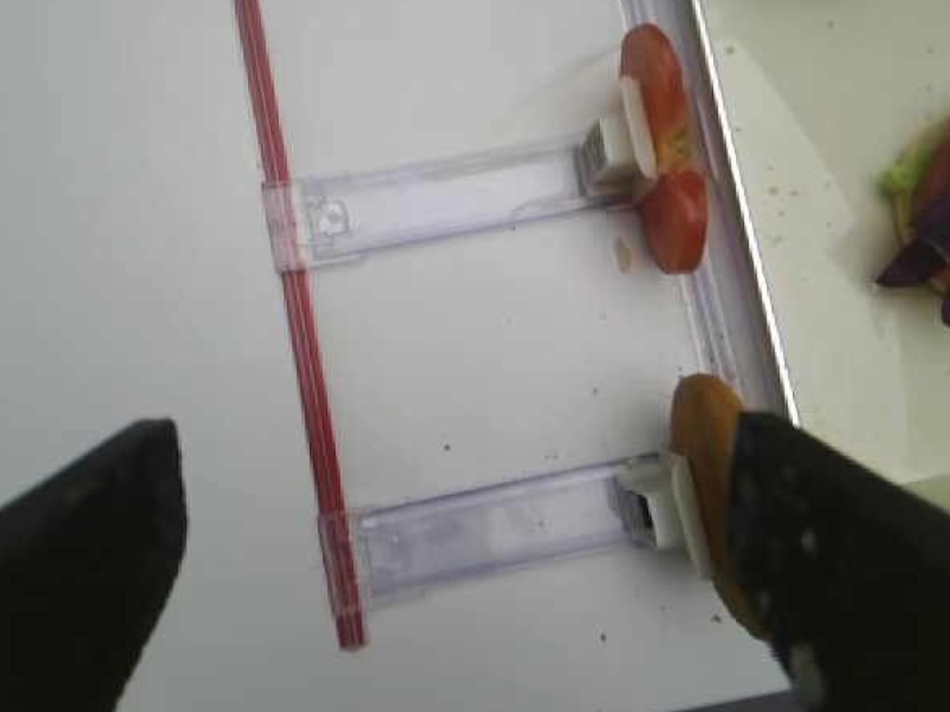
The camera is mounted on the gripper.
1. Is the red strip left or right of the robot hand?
For the red strip, it's left.
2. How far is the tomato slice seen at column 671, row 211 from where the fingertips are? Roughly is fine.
About 191 mm from the tomato slice seen at column 671, row 211.
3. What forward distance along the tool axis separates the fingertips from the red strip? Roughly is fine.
Looks like 152 mm.
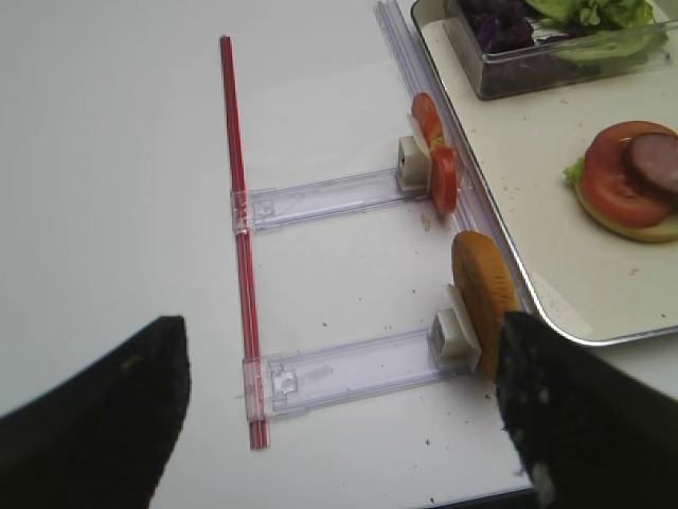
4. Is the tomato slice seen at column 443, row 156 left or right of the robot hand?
For the tomato slice seen at column 443, row 156, it's right.
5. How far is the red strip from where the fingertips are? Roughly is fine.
About 254 mm from the red strip.
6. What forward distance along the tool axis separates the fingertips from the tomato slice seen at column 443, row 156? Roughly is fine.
Looks like 243 mm.
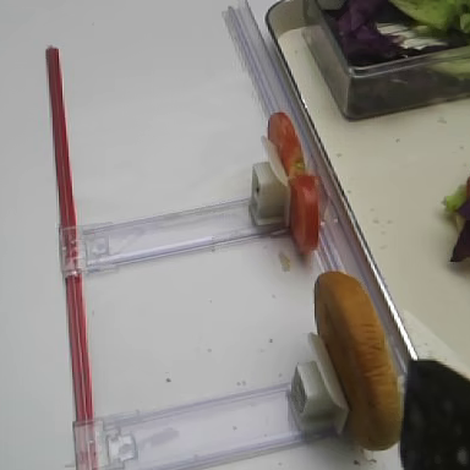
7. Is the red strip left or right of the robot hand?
For the red strip, it's left.
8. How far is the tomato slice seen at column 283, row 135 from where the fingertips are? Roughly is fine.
About 280 mm from the tomato slice seen at column 283, row 135.
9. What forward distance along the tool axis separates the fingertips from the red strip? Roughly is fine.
Looks like 260 mm.
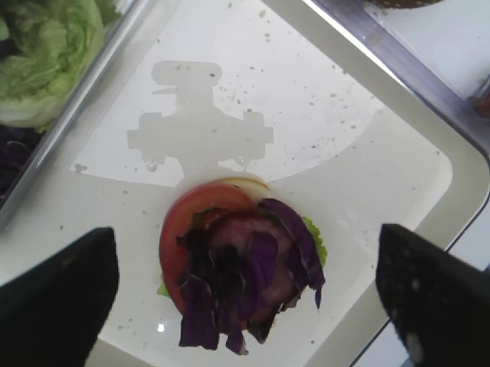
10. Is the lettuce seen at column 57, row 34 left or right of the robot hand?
For the lettuce seen at column 57, row 34, it's left.
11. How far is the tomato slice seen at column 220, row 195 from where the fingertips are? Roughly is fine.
About 92 mm from the tomato slice seen at column 220, row 195.
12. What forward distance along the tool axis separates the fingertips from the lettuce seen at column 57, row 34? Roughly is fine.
Looks like 102 mm.
